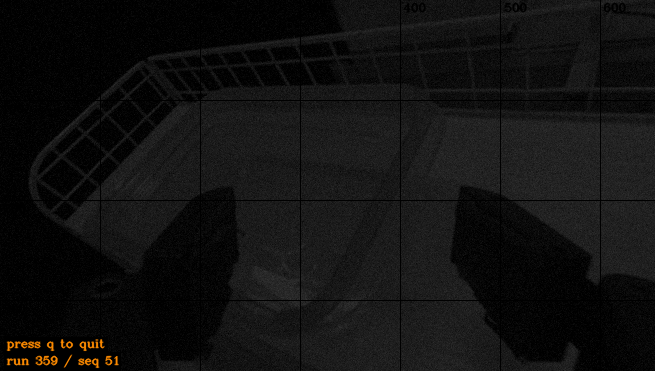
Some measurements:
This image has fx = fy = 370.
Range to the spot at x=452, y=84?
158.0 cm.
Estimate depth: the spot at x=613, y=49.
134.7 cm.
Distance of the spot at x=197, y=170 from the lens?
19.5 cm.
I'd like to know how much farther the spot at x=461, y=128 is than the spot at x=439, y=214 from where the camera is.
3.0 cm.
